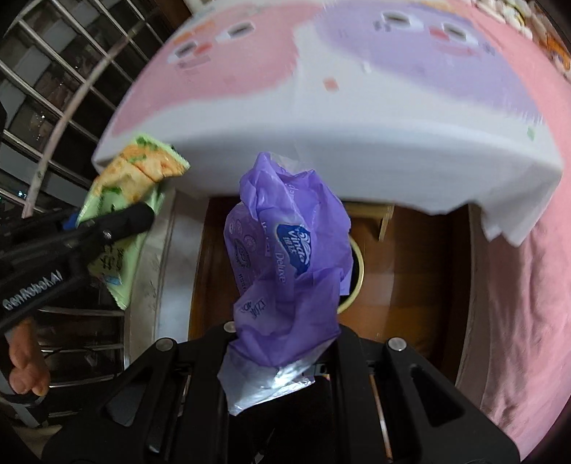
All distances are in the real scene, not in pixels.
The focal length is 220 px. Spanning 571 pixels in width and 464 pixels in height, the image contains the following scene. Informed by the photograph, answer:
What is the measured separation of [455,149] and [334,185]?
0.453 feet

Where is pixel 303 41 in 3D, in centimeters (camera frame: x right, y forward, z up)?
(2.3, 20.2, 23.5)

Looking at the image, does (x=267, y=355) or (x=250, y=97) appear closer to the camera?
(x=267, y=355)

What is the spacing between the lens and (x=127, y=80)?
469 mm

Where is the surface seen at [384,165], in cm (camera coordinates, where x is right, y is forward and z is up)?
(9.3, 18.8, 6.1)

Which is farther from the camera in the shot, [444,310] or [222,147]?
[444,310]

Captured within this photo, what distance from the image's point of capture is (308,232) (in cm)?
9.8

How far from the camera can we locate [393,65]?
164mm

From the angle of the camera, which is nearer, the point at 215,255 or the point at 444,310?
the point at 444,310

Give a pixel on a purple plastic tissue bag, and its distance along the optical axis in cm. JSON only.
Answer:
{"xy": [287, 256], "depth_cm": 9.3}

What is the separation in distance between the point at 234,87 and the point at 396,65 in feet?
0.58

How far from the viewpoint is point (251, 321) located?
82 mm

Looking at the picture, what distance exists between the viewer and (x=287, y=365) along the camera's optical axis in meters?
0.07

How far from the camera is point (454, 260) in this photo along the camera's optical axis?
62.6cm

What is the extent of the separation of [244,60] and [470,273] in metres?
0.69

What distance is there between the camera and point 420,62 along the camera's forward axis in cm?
15.7

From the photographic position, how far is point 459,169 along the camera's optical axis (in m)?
0.16

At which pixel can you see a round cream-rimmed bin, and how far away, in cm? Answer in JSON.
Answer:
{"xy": [358, 278], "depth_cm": 51.8}
